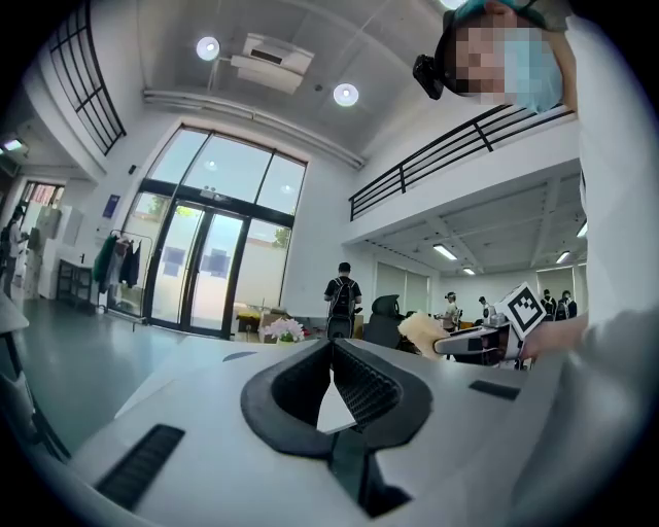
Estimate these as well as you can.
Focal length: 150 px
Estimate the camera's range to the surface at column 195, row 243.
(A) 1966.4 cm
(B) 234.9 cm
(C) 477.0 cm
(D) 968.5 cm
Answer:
B
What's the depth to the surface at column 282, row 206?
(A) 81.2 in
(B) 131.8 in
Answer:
B
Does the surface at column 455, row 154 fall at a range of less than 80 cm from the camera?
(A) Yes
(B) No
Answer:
B
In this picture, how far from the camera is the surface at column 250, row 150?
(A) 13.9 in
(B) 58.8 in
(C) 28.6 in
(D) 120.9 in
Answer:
D
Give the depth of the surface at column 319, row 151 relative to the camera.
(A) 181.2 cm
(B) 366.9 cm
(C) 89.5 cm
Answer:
B
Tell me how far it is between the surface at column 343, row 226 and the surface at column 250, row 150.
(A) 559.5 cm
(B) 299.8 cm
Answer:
B
